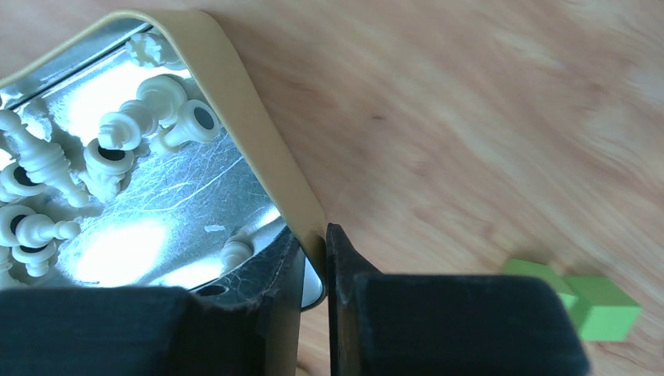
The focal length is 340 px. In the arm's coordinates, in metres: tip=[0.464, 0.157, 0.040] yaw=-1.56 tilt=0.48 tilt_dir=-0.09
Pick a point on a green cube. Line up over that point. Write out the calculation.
Green cube: pixel (604, 312)
Going straight down, the gripper lands at: (314, 208)
Gap right in the image ≈ 0.148 m
Gap up in the image ≈ -0.055 m
Image right, in the arm's axes = (cos(yaw), sin(yaw)) = (cos(-1.56), sin(-1.56)) = (0.011, -1.000)
Image up, in the arm's axes = (-sin(yaw), cos(yaw)) = (1.000, 0.011)
Move = gap right × image right + gap up × image up = 0.148 × (0.011, -1.000) + (-0.055) × (1.000, 0.011) = (-0.053, -0.149) m
Target = tip + move = (0.464, 0.157) + (-0.053, -0.149) = (0.411, 0.008) m
Length of the move = √((-0.053)² + (-0.149)²) = 0.158 m
Lined up already (within 0.02 m)? 0.158 ≥ 0.02, so no
